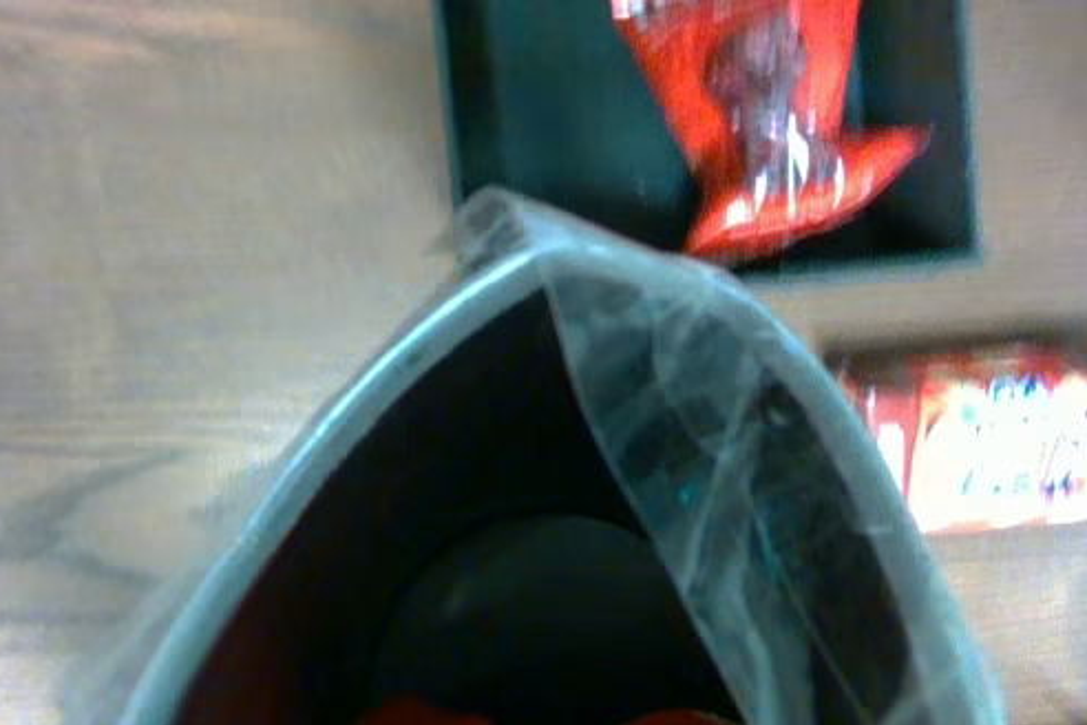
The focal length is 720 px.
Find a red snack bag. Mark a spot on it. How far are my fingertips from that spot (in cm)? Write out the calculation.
Where the fingertips would meet: at (521, 652), depth ≈ 9.5 cm
Red snack bag: at (1026, 429), depth ≈ 30.7 cm
Forward = object depth - fingertip depth = 30.7 - 9.5 = 21.2 cm
Right of the fingertips ≈ 21.6 cm
Down from the fingertips ≈ -2.0 cm
Straight-line distance = √(forward² + right² + down²) = √(21.2² + 21.6² + (-2.0)²) = 30.3 cm
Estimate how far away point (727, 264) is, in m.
0.294
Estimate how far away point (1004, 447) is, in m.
0.308
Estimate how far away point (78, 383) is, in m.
0.331
